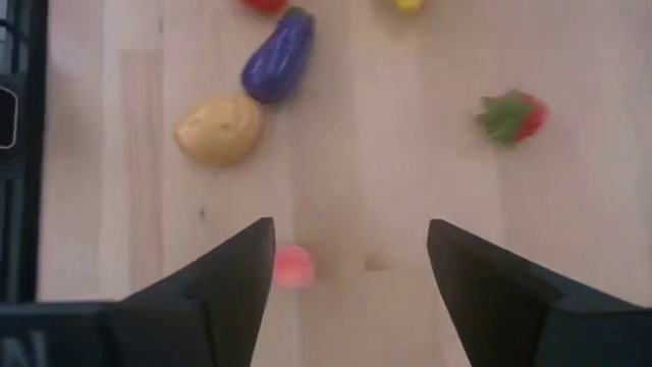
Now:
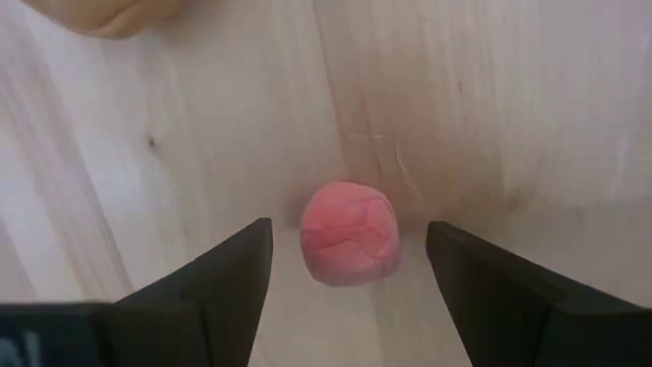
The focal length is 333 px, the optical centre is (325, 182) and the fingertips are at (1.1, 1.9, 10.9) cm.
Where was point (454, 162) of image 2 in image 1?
[345, 238]
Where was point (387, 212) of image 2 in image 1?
[309, 259]
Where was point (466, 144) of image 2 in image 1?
[350, 231]
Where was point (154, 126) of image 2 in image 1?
[205, 206]
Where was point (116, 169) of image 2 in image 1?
[179, 223]
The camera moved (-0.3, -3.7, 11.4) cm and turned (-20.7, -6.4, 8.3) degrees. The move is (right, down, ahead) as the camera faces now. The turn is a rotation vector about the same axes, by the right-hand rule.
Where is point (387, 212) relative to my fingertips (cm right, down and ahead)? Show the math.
In image 1: (309, 259)
Lens distortion: small
Corrected for the turn = (309, 259) rotated by (20.7, 6.4, -8.3) degrees = (349, 136)
Shift in y = 136 − 212 = -76 px
Pixels from centre = 136 − 182 = -46 px
Depth = (focal length × move down − pixels from centre × move ahead) / shift = (333 × (-3.7) − (-46) × 11.4) / (-76) = (-1232.1 − (-524.4)) / (-76) = -707.7 / (-76) = 9.3 cm
Right of the camera = (x − centre x) × depth / focal length = (387 − 325) × 9.3 / 333 = 1.7 cm
Down from the camera = (y − centre y) × depth / focal length = (212 − 182) × 9.3 / 333 = 0.8 cm
From the fingertips = (right, down, depth) − fingertips = (1.7, 0.8, 9.3) − (1.1, 1.9, 10.9) = (0.6, -1.1, -1.6) cm
Between the fingers? maybe
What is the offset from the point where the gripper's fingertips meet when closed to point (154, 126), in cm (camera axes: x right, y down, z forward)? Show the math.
In image 1: (205, 206)
Lens distortion: small
Corrected for the turn = (205, 206) rotated by (20.7, 6.4, -8.3) degrees = (239, 99)
Shift in x = 239 − 154 = 85 px
Pixels from centre = 239 − 325 = -86 px
Depth = (focal length × move right − pixels from centre × move ahead) / shift = (333 × (-0.3) − (-86) × 11.4) / 85 = (-99.9 − (-980.4)) / 85 = 880.5 / 85 = 10.4 cm
Right of the camera = (x − centre x) × depth / focal length = (154 − 325) × 10.4 / 333 = -5.3 cm
Down from the camera = (y − centre y) × depth / focal length = (126 − 182) × 10.4 / 333 = -1.7 cm
From the fingertips = (right, down, depth) − fingertips = (-5.3, -1.7, 10.4) − (1.1, 1.9, 10.9) = (-6.4, -3.6, -0.5) cm
Between the fingers? no
